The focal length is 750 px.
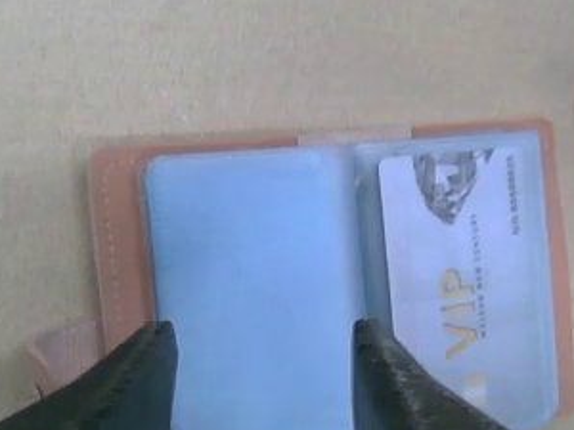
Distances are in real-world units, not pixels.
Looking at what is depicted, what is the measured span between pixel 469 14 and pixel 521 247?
0.257ft

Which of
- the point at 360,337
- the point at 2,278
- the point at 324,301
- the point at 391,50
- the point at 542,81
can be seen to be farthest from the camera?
the point at 542,81

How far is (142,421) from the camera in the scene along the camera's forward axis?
0.354 feet

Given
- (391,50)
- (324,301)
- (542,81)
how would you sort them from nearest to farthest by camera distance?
(324,301) → (391,50) → (542,81)

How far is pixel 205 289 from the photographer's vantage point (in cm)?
18.9

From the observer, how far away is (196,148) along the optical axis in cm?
20.1

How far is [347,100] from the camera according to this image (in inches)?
8.77

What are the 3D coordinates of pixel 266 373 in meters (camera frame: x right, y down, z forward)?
(-0.005, 0.042, 0.197)

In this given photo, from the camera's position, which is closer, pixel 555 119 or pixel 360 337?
pixel 360 337

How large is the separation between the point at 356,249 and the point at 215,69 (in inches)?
2.48

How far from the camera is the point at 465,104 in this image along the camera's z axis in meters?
0.243

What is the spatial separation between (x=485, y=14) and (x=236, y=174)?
0.111 meters

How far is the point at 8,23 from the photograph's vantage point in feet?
0.590

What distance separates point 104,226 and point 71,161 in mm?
18

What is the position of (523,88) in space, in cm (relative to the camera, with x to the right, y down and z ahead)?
(8.1, -4.3, 25.4)

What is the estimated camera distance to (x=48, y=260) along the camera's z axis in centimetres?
18.4

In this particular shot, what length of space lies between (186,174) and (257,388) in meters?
0.059

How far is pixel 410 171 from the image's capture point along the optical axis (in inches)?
8.56

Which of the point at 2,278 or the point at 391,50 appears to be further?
the point at 391,50

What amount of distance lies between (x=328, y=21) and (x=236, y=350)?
0.325 ft

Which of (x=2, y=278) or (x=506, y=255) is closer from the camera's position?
(x=2, y=278)

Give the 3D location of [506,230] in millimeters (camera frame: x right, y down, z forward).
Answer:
(69, 5, 234)

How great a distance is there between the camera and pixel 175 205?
7.33 inches
